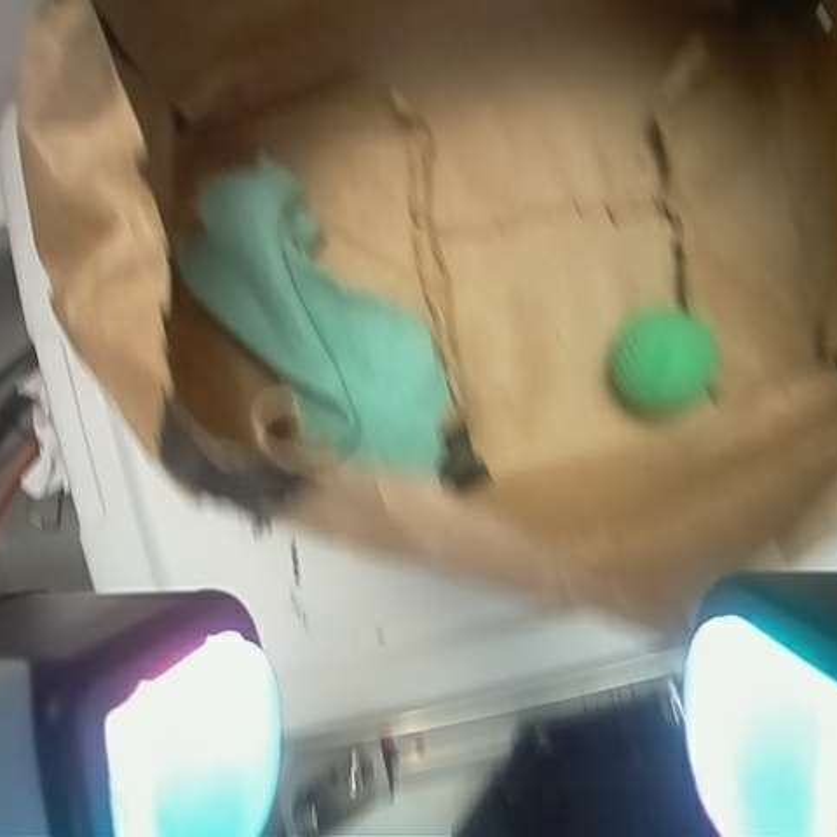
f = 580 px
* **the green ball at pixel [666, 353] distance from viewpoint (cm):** 23.1
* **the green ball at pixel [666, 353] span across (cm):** 4.3
